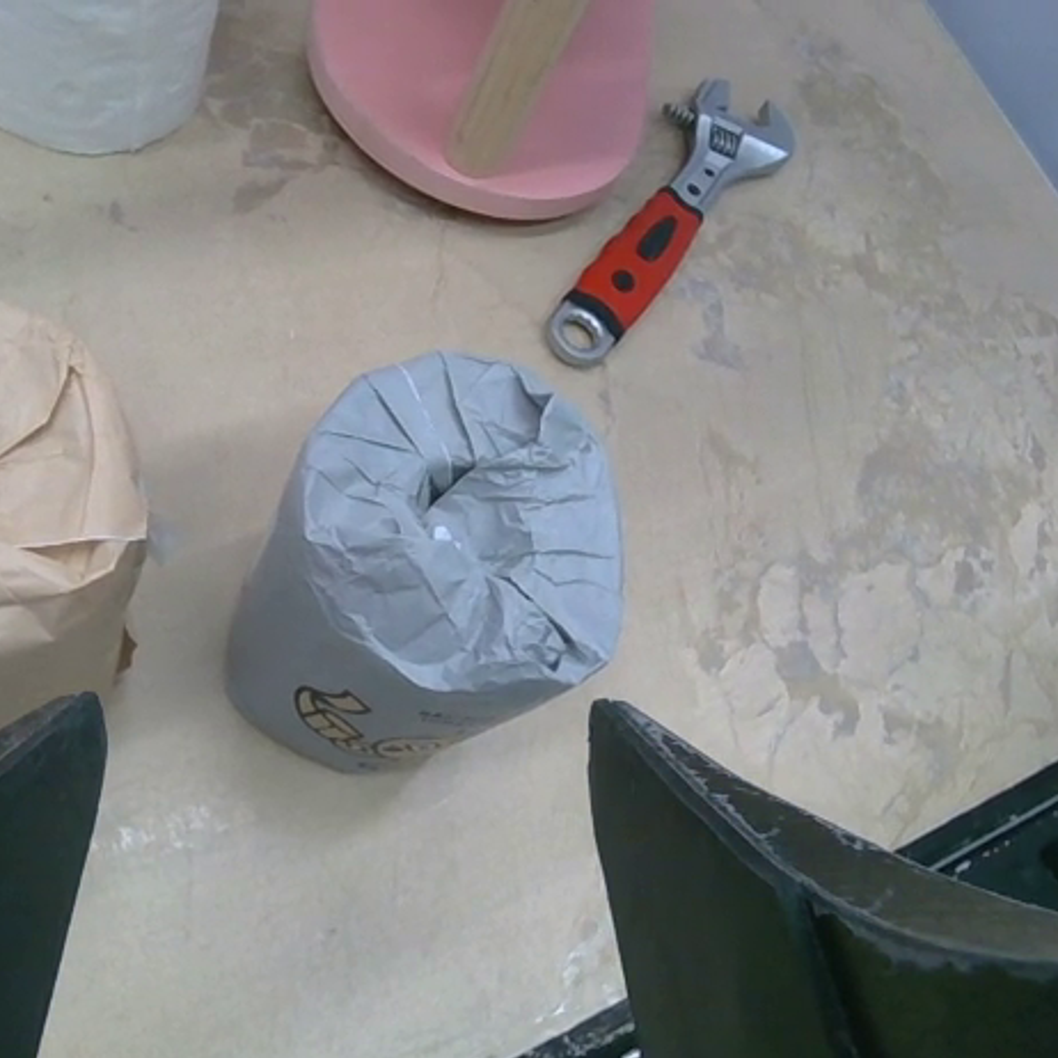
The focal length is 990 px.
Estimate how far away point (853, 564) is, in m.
0.478
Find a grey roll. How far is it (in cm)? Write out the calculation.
Position in the image: (431, 605)
Edge pixels: (279, 507), (614, 645)
Size in the image = √((614 − 279)² + (645 − 507)²) = 362 px
Actual size ≈ 10.1 cm
Distance from the camera = focal length × actual size / size in the image = 990 × 10.1 / 362 = 27.6 cm
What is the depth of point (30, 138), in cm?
42.4
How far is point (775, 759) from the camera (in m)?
0.422
